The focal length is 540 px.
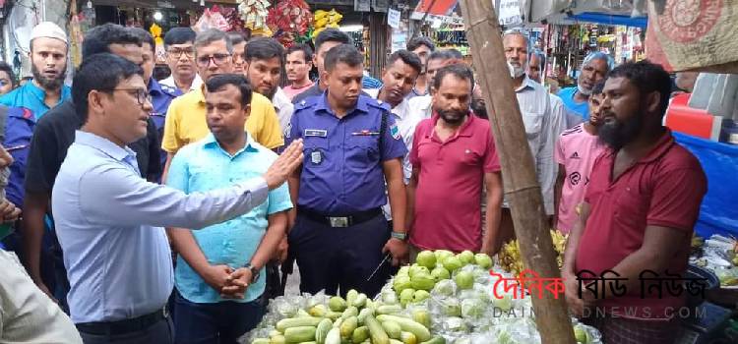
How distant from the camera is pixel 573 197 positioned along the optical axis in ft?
12.3

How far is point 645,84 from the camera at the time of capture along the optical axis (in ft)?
7.86

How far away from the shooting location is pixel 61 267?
3.20m

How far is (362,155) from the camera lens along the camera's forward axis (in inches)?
134

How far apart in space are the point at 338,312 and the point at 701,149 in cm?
360

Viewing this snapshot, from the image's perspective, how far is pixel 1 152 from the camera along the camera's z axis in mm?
2324

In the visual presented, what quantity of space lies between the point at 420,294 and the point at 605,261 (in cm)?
84

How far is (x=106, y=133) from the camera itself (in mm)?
2137

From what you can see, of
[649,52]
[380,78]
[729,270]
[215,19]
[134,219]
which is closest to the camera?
[134,219]

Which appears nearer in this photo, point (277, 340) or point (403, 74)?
point (277, 340)

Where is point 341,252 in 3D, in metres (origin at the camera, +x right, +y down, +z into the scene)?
(-0.17, 0.50, 3.38)

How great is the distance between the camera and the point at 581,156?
148 inches

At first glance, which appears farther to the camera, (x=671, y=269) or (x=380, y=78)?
(x=380, y=78)

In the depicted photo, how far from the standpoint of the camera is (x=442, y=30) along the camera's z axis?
13.1 metres

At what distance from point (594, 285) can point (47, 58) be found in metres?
3.69

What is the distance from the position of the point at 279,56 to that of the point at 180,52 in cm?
93

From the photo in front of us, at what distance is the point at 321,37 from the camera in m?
4.84

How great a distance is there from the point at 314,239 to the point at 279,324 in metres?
1.24

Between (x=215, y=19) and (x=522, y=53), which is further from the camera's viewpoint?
(x=215, y=19)

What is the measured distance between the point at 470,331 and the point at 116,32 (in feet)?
8.22

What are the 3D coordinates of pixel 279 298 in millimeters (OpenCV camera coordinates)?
(-403, 572, 2434)

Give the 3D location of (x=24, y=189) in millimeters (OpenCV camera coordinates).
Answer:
(-1892, 94, 2949)

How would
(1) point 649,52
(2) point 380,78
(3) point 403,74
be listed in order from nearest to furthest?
(1) point 649,52 → (3) point 403,74 → (2) point 380,78
